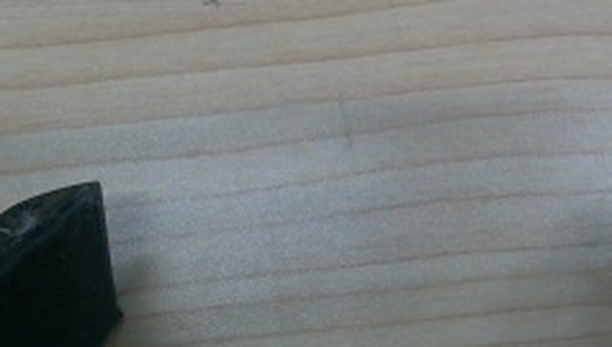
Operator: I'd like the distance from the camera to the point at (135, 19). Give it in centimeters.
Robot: 12.5
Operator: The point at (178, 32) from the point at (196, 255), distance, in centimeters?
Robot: 5.1
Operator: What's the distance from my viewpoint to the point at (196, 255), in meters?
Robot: 0.100
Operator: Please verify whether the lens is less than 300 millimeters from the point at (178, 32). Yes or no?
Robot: yes
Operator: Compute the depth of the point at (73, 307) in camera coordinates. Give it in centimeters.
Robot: 7.5
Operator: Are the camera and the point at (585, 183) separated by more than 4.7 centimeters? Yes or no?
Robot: yes
